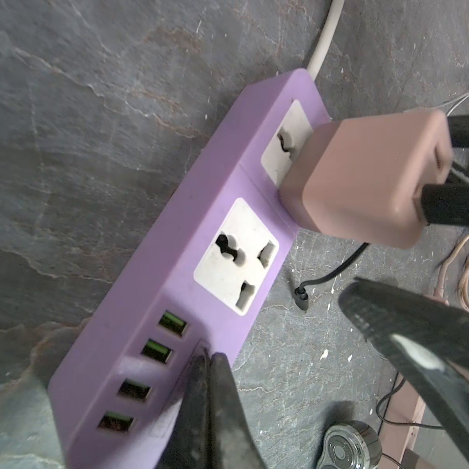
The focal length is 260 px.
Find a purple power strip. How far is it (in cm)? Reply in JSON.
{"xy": [154, 287], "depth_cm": 8.5}
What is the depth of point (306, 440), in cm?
21.3
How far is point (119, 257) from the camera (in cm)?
10.4
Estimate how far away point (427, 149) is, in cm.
8.0
